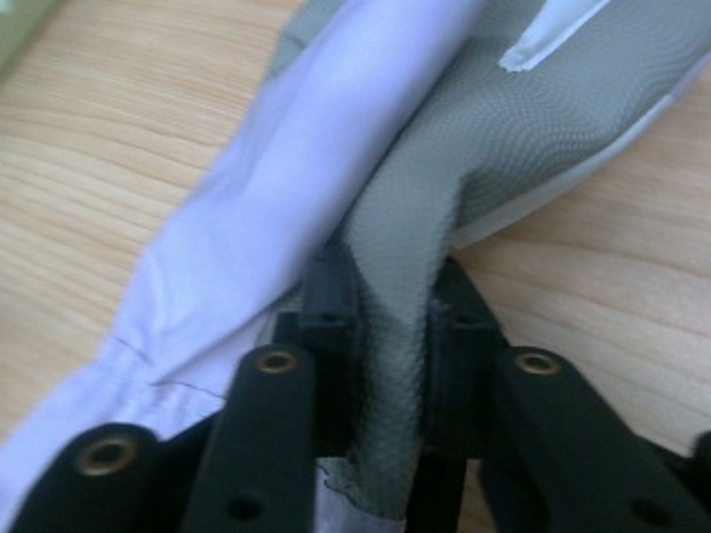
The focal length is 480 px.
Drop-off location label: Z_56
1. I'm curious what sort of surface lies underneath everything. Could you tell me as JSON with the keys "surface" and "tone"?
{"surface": "wood-grain surface", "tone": "light"}
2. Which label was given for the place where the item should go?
The item should go to the location labelled Z_56.
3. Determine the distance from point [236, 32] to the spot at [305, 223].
150 mm
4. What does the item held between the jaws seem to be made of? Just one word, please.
Fabric
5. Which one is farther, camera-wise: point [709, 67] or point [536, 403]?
point [709, 67]
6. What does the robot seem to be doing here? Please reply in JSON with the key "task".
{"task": "gripping a piece of fabric between its jaws"}
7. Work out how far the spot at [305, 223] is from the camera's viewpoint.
86 mm
